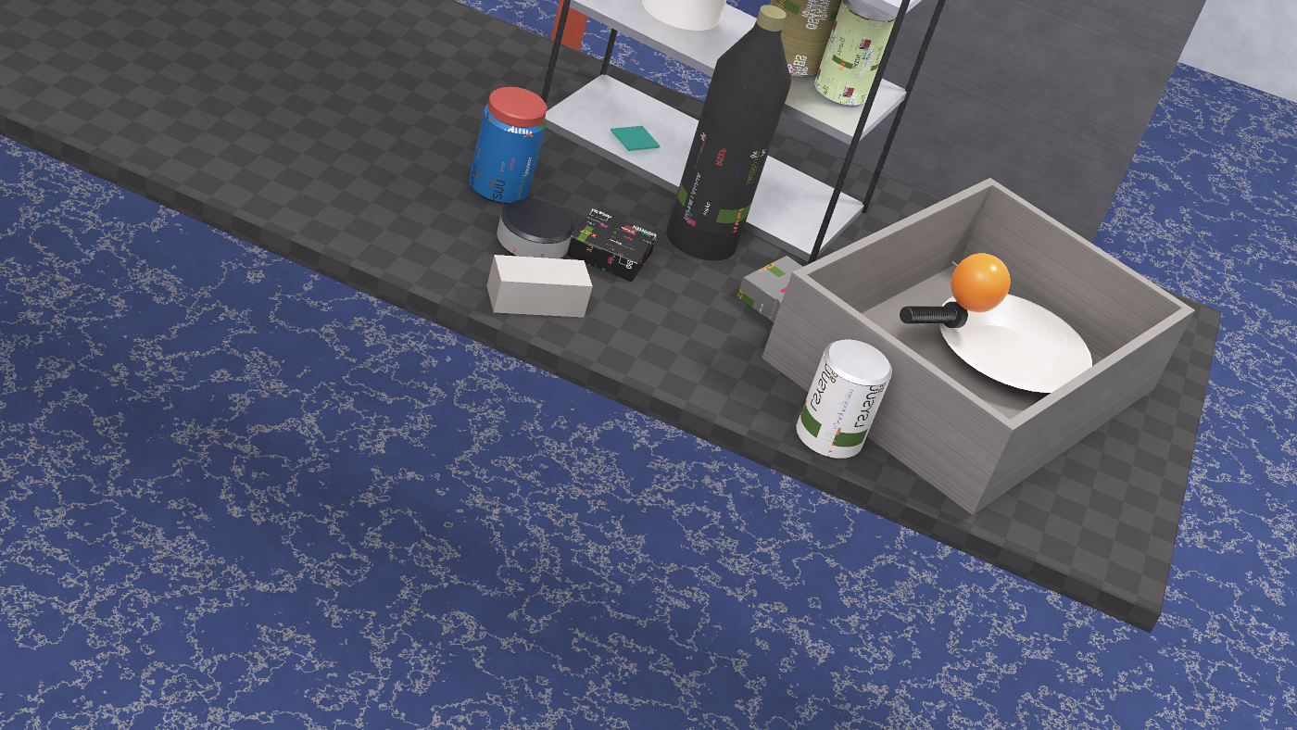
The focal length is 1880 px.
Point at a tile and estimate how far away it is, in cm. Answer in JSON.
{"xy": [635, 138], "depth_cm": 238.0}
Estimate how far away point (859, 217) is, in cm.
239.0
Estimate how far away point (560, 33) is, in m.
2.297
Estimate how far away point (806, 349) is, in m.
2.054
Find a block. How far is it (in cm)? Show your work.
Position in the image: (538, 286)
Edges: (487, 283), (591, 289)
Span in pixels = √((591 − 487)² + (289 − 283)²) = 104 px
Actual span ≈ 11.3 cm
Distance = focal length × actual span ÷ span in pixels = 1880 × 11.3 ÷ 104 = 204.3 cm
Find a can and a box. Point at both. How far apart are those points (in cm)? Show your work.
Can: at (535, 229), depth ≈ 212.9 cm
Box: at (611, 245), depth ≈ 215.4 cm
Gap in the image plane ≈ 8.8 cm
Depth gap = 215.4 − 212.9 = 2.5 cm
Distance = √(gap in the image plane² + depth gap²) = √(8.8² + 2.5²) = 9.1 cm
